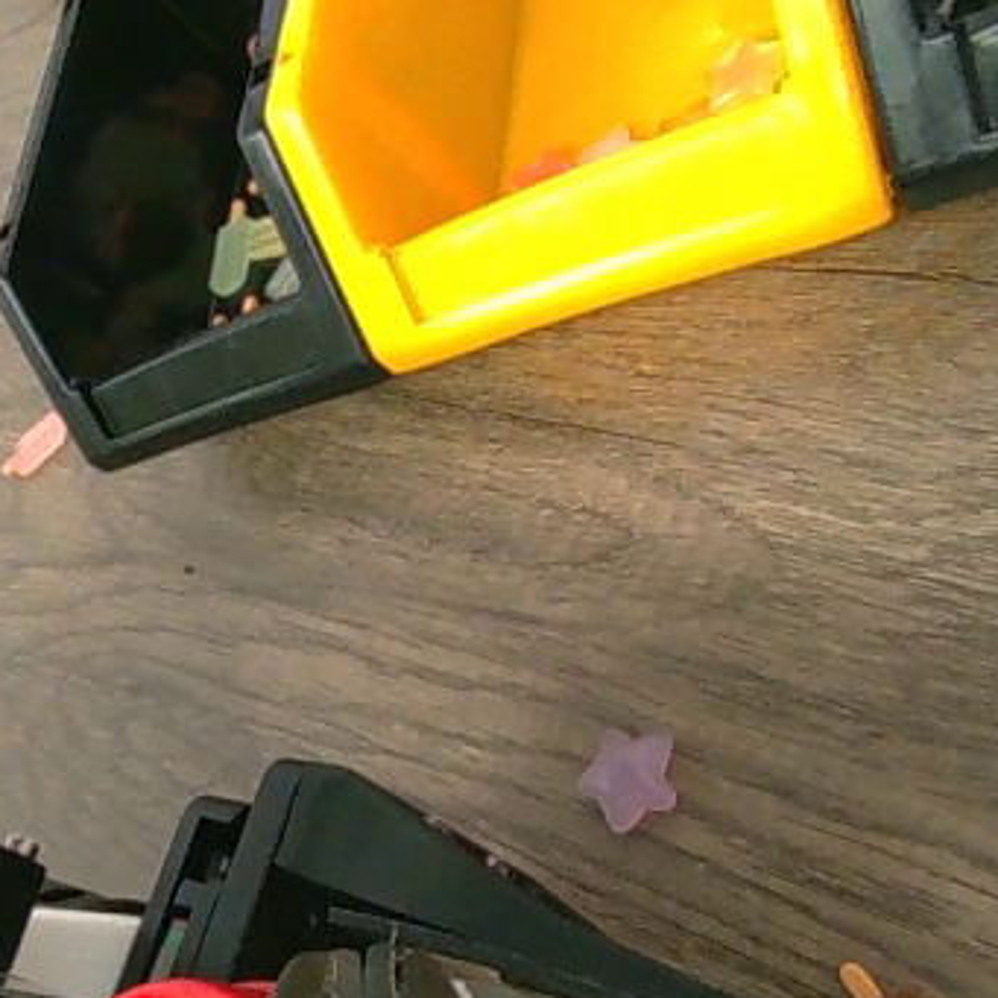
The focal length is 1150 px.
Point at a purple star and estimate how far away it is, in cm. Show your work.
Pixel: (624, 777)
Edges: (629, 738), (629, 829)
Size in pixels = 829 − 738 = 91 px
Actual size ≈ 1.8 cm
Distance from the camera = focal length × actual size / size in pixels = 1150 × 1.8 / 91 = 22.7 cm
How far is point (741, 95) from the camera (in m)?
0.262
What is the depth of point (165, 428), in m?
0.336
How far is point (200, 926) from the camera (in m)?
0.189
